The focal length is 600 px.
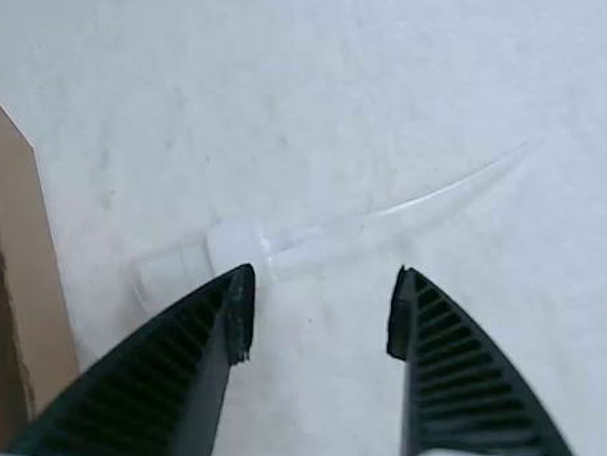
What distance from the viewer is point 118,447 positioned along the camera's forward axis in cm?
8.5

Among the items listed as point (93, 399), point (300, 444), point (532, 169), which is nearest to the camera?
point (93, 399)

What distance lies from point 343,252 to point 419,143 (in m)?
0.054

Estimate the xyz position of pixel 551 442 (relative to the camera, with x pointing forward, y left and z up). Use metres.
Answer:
(0.087, -0.035, -0.031)

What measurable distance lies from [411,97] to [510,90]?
3.9 cm

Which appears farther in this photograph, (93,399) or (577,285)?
(577,285)

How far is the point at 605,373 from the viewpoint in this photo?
0.186 meters

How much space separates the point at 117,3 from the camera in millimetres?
263

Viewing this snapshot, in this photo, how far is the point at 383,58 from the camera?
9.65 inches

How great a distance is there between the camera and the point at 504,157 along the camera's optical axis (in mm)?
222

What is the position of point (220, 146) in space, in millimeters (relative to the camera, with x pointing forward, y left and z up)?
(227, 32, 31)

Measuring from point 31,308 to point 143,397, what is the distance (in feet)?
0.259

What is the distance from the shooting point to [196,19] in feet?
0.845

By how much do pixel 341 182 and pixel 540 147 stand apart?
0.247 feet

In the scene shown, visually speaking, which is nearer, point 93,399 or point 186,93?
point 93,399

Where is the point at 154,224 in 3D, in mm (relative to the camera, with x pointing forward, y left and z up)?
(212, 53, 1)

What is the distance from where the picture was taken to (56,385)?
6.23 inches

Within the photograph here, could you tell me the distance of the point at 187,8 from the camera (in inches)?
10.26

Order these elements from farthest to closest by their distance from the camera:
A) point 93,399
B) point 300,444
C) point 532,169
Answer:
point 532,169 > point 300,444 > point 93,399

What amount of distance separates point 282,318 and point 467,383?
103 mm

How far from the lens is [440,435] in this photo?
89 millimetres

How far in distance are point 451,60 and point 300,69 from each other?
0.202 ft
